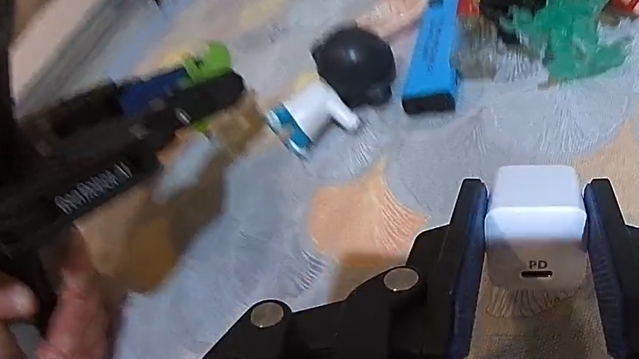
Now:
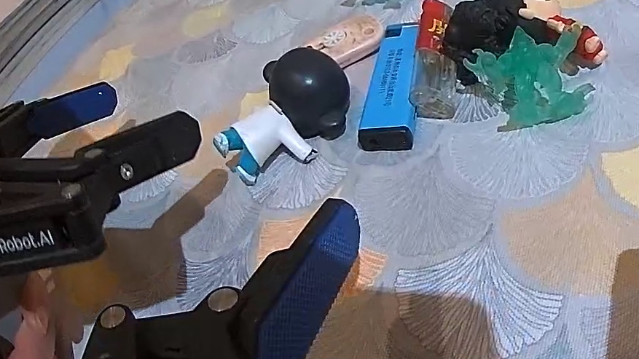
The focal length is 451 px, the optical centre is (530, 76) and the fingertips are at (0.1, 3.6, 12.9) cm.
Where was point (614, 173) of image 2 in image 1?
out of view
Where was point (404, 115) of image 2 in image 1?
[446, 79]
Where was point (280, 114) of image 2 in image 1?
[328, 89]
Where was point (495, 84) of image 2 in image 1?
[534, 41]
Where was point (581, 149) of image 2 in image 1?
[620, 101]
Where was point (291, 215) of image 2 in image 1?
[341, 183]
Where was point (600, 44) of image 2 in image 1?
out of view
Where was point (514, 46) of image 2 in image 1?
[549, 3]
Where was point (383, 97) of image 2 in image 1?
[426, 64]
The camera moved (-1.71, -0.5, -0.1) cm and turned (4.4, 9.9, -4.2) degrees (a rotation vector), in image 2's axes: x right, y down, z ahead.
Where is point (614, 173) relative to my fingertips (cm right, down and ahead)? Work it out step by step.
Same point in image 1: out of view, so can't triangulate
Depth by eye ≈ 17.5 cm
Right of the camera ≈ 3.4 cm
Down from the camera ≈ 3.9 cm
From the fingertips = (right, down, depth) - fingertips = (3.4, 3.9, 17.5) - (0.1, 3.6, 12.9) = (3.3, 0.3, 4.6) cm
Would closing now pinch that exact spot? no
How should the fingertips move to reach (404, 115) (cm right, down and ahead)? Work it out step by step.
Same point in image 1: (446, 79)
Lens distortion: small
Corrected for the turn = (446, 79) rotated by (-4.4, -9.9, 4.2) degrees = (360, 105)
Parallax in x = 360 - 404 = -44 px
Pixels from centre = 360 - 530 = -170 px
Depth = (focal length × move right - pixels from centre × move ahead) / parallax = (451 × (-1.71) - (-170) × (-0.1)) / (-44) = (-771.21 - 17) / (-44) = -788.21 / (-44) = 17.9 cm
Right of the camera = (x - centre x) × depth / focal length = (404 - 530) × 17.9 / 451 = -5.0 cm
Down from the camera = (y - centre y) × depth / focal length = (115 - 76) × 17.9 / 451 = 1.5 cm
From the fingertips = (right, down, depth) - fingertips = (-5.0, 1.5, 17.9) - (0.1, 3.6, 12.9) = (-5.1, -2.1, 5.0) cm
Would closing now pinch that exact spot? no
